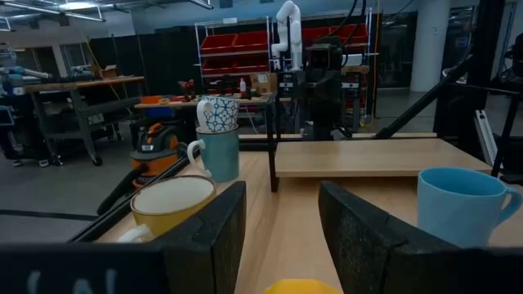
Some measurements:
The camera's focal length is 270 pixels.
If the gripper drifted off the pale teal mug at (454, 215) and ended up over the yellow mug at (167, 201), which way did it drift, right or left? left
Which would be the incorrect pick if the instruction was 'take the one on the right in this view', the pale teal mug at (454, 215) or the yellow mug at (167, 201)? the yellow mug
